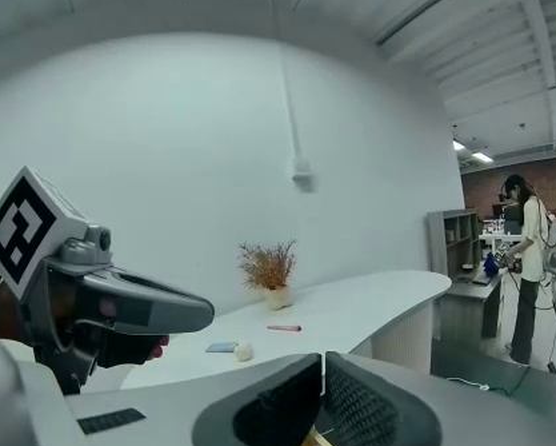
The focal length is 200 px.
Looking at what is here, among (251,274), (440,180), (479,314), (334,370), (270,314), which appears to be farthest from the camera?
(440,180)

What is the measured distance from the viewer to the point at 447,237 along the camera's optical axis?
1.251 metres

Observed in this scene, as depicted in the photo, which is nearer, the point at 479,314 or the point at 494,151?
the point at 479,314

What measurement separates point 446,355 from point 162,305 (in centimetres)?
174.2

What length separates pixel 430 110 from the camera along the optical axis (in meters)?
1.574

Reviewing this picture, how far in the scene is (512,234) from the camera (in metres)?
2.090

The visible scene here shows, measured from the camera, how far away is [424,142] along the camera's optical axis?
1.457 meters

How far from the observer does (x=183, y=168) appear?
0.852 metres

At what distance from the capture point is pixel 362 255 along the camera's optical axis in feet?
3.588

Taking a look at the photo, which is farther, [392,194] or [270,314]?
[392,194]

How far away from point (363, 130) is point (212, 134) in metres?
0.906

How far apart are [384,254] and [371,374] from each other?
1274 millimetres

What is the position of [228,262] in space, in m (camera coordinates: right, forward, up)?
(-0.215, 0.868, -0.164)

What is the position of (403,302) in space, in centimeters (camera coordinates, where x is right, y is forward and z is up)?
(40.2, 53.8, -25.5)

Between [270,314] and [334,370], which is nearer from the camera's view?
[334,370]

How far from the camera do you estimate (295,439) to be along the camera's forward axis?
65 millimetres

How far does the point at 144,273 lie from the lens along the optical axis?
29.80 inches

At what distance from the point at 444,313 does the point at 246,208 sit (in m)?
1.655

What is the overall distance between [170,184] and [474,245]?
96.97 inches

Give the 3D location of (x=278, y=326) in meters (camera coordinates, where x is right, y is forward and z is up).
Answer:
(-0.010, 0.581, -0.318)

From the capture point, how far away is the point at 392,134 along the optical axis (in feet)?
4.274

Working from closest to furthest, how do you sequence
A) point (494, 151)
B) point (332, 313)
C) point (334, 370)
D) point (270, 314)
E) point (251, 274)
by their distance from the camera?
1. point (334, 370)
2. point (332, 313)
3. point (270, 314)
4. point (251, 274)
5. point (494, 151)

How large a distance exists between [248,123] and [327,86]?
600 mm
